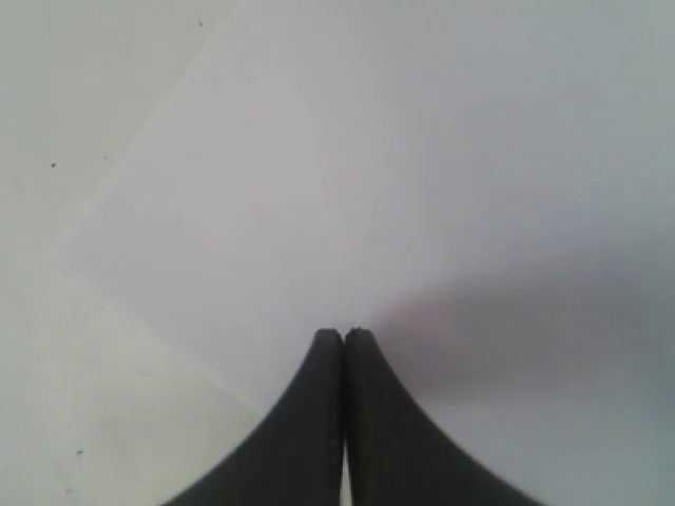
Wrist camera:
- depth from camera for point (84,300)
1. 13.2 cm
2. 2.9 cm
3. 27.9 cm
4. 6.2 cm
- 1
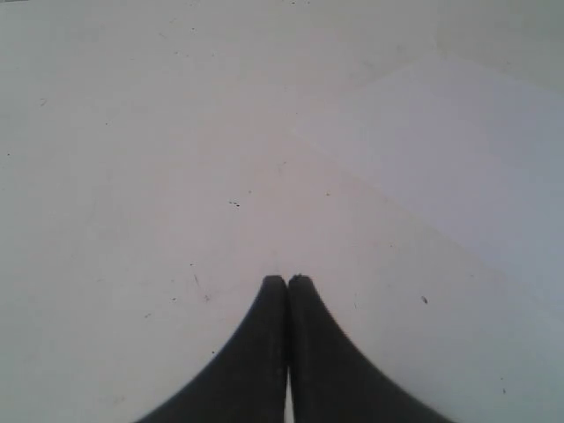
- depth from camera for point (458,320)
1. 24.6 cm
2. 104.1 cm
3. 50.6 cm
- 1
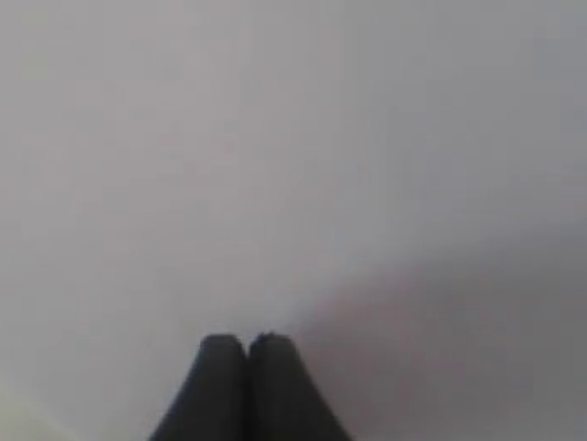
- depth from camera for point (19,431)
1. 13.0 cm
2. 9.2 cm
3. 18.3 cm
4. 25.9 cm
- 1
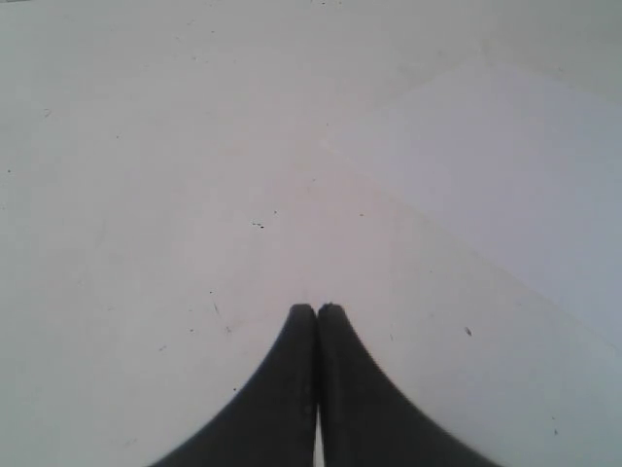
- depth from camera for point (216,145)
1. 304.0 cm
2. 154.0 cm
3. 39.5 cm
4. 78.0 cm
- 3
